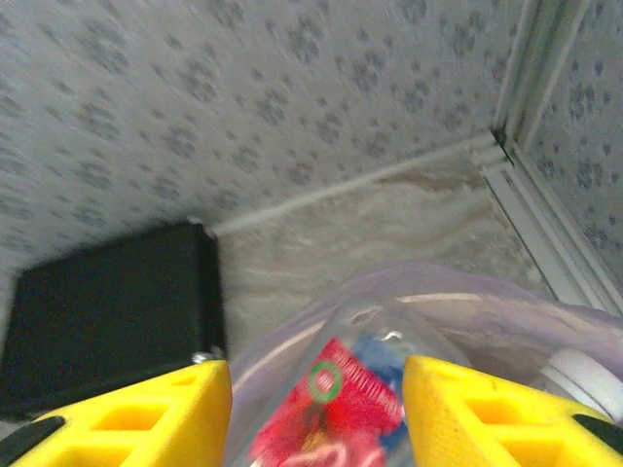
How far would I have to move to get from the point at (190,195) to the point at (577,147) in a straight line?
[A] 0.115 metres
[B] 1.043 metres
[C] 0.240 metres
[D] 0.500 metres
D
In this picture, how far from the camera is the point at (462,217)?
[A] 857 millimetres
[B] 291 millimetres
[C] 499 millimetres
C
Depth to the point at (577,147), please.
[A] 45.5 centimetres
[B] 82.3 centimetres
A
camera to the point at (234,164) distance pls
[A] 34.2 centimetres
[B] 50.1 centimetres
B
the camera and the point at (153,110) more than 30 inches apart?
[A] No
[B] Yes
A
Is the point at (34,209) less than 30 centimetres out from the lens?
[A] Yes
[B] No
B
